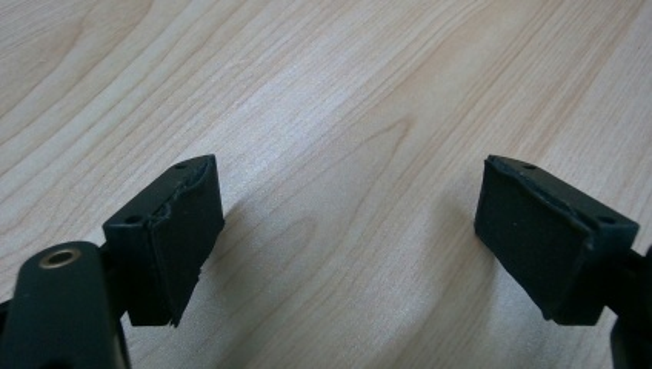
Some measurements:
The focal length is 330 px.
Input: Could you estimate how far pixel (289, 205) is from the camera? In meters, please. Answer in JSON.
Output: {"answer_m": 0.106}
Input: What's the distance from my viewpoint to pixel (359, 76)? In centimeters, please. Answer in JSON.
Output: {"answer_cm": 12.7}
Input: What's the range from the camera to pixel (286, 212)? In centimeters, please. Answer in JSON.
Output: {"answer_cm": 10.5}
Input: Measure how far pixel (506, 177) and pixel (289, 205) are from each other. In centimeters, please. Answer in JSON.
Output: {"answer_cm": 6.1}
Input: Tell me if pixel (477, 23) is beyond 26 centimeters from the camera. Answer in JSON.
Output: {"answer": false}
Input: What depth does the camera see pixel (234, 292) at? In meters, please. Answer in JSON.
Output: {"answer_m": 0.095}
